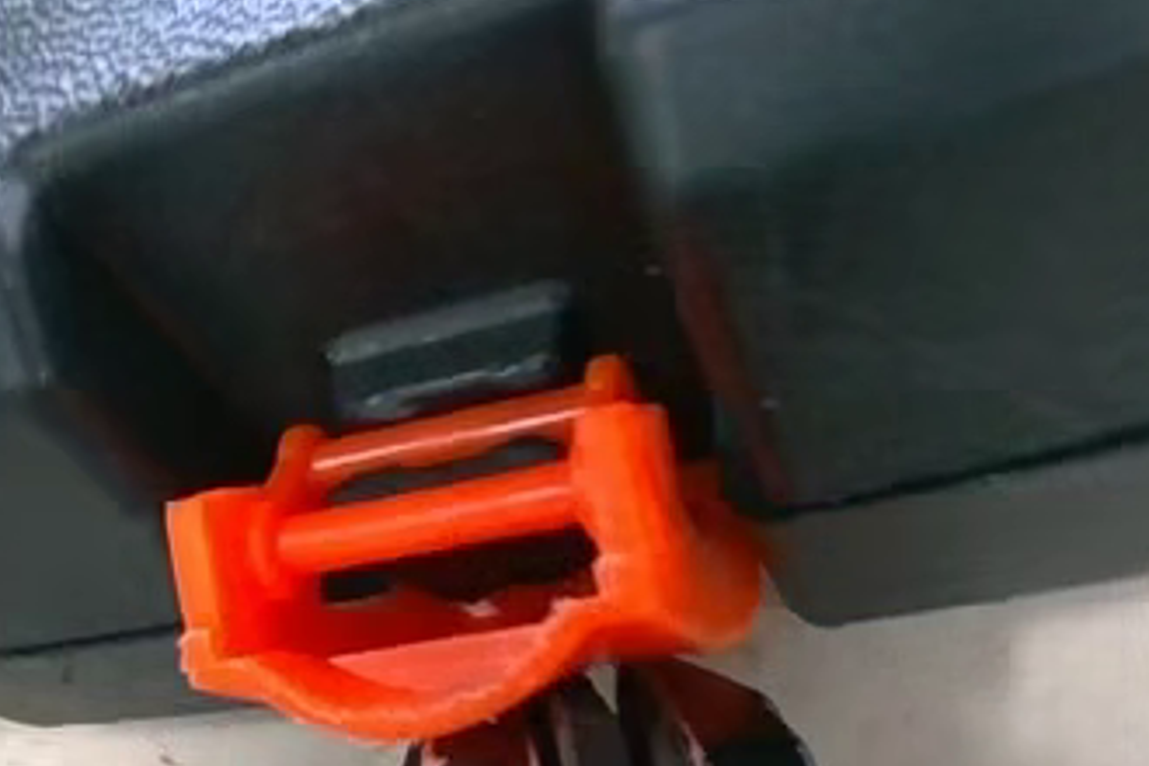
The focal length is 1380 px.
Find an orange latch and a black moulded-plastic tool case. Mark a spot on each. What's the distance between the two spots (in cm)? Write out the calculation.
Orange latch: pixel (409, 663), depth ≈ 7.6 cm
Black moulded-plastic tool case: pixel (1035, 120), depth ≈ 5.8 cm
Offset in the image plane ≈ 3.7 cm
Depth offset = 7.6 − 5.8 = 1.8 cm
Total distance = √(offset in the image plane² + depth offset²) = √(3.7² + 1.8²) = 4.1 cm
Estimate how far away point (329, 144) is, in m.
0.072
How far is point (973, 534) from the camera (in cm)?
8.5
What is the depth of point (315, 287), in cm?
8.1
